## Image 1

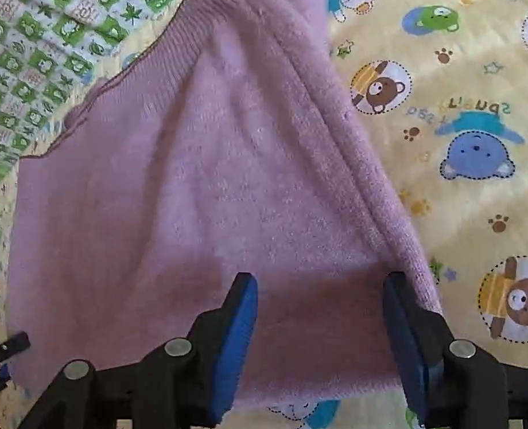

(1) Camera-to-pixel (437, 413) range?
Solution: 6.0 cm
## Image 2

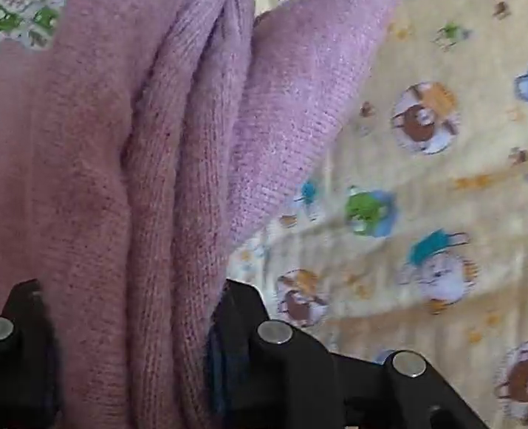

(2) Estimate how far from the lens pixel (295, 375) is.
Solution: 7.6 cm
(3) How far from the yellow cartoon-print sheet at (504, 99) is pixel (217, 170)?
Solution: 12.7 cm
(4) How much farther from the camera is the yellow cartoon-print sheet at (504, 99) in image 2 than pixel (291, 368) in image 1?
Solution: 3.2 cm
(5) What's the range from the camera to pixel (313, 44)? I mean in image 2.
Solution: 11.1 cm
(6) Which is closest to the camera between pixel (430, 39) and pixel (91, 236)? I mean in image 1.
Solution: pixel (430, 39)
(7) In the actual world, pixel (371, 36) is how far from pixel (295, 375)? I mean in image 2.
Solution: 8.8 cm
